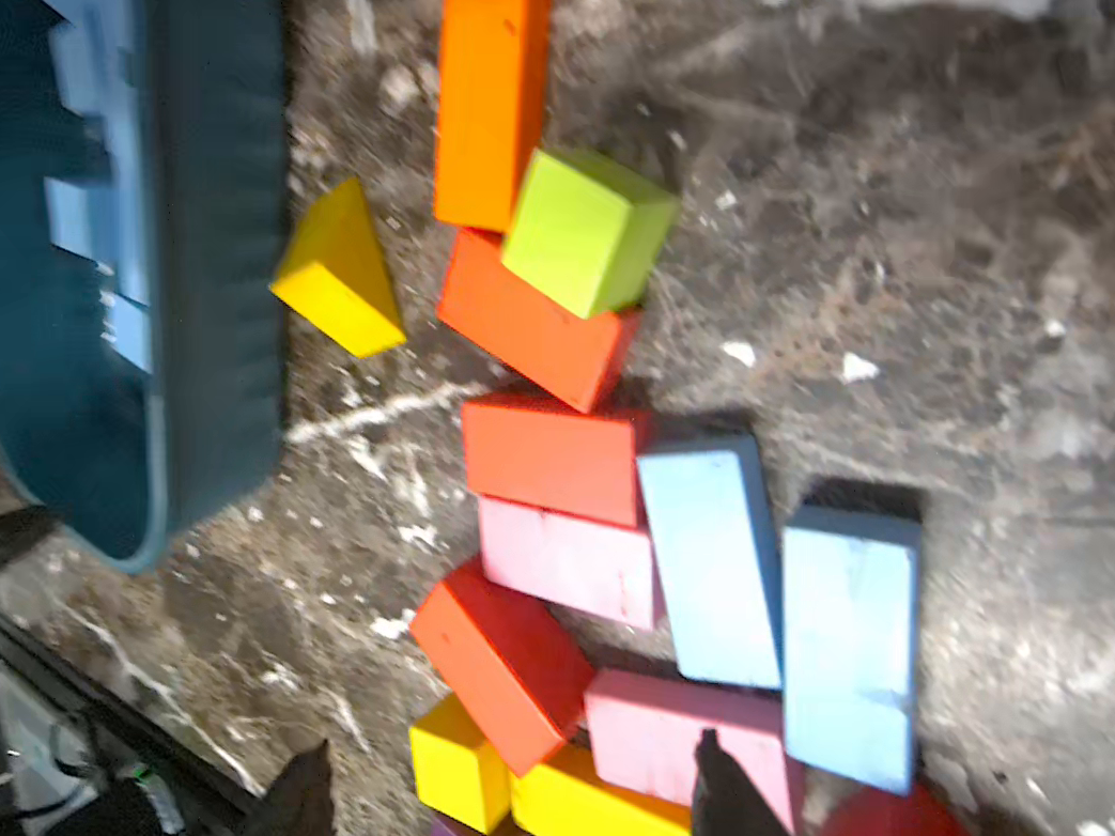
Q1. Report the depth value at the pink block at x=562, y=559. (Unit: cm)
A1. 22.0 cm

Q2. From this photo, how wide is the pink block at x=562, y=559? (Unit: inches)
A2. 1.1 in

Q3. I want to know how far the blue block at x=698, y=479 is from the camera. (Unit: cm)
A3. 18.8 cm

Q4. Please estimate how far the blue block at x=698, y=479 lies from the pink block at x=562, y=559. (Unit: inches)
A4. 2.1 in

